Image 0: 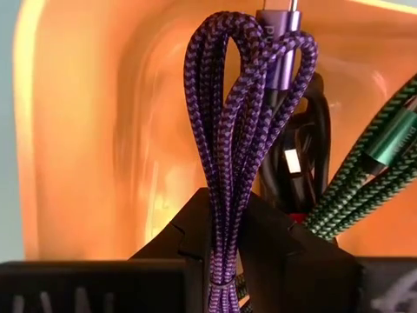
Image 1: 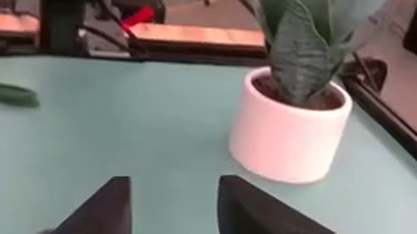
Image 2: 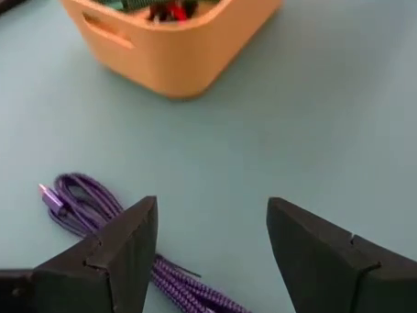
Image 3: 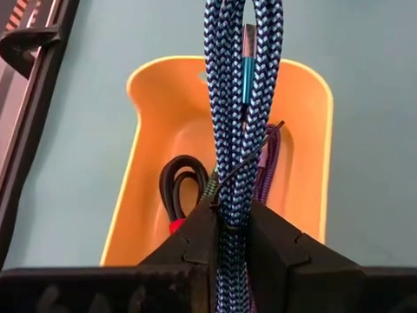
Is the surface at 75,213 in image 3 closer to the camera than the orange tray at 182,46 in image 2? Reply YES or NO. NO.
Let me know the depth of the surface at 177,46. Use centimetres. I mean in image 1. 64.0
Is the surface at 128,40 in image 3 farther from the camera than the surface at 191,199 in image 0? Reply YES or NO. YES.
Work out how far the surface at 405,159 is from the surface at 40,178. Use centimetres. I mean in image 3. 33.5
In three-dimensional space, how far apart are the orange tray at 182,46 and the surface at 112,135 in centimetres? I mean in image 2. 9.1
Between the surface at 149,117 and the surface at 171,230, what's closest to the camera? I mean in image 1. surface at 171,230
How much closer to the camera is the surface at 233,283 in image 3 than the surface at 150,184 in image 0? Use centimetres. 4.4
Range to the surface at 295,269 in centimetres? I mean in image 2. 8.7
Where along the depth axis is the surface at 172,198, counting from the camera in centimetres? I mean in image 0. 14.1
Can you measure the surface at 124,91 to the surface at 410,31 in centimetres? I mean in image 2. 27.1
